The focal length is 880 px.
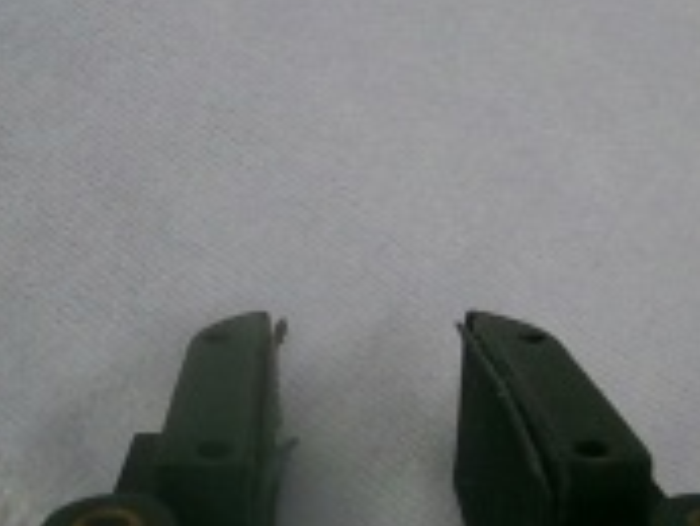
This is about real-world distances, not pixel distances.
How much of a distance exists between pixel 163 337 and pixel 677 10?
0.454 feet

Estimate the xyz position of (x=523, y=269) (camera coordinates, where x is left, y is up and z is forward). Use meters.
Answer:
(-0.029, -0.001, 0.149)

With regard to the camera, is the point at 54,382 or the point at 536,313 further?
the point at 536,313

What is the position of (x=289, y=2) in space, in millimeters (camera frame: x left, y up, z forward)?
(12, 48, 168)

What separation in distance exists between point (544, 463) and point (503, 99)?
0.106 metres

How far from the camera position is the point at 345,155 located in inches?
5.87

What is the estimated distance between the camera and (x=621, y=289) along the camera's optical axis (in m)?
0.154

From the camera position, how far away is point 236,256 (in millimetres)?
127

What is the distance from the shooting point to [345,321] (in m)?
0.126

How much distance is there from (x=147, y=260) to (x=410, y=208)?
4.7cm

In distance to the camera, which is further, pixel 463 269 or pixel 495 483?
pixel 463 269

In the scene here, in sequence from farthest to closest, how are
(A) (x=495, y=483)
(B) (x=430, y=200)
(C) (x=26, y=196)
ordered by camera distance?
1. (B) (x=430, y=200)
2. (C) (x=26, y=196)
3. (A) (x=495, y=483)

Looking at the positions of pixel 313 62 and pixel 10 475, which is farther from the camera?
pixel 313 62

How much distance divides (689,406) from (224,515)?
95 millimetres

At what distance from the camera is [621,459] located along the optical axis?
0.243 feet

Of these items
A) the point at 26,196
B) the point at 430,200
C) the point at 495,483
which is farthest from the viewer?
the point at 430,200

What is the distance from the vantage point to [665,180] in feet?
0.564

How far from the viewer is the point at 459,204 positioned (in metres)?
0.152

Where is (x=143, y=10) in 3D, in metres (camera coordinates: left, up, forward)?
(0.036, 0.044, 0.155)

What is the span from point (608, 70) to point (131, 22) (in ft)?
0.306

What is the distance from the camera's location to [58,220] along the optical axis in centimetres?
11.9

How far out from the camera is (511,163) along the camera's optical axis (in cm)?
16.3
